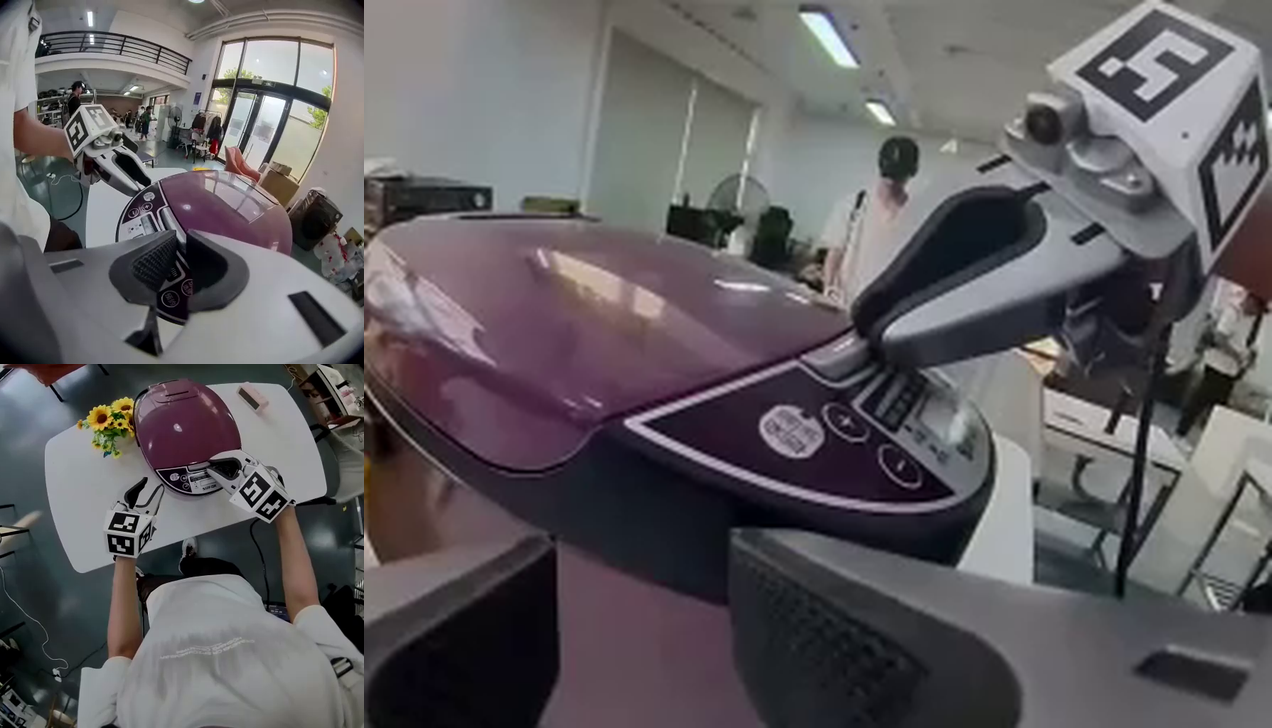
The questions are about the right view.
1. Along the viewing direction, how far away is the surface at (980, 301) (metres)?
0.193 m
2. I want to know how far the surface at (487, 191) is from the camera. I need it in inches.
71.6 in
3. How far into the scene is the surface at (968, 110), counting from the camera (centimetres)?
539.4 cm
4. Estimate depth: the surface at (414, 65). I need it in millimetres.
1750 mm
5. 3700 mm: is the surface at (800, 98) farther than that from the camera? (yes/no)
yes
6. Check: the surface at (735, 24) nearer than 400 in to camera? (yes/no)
yes
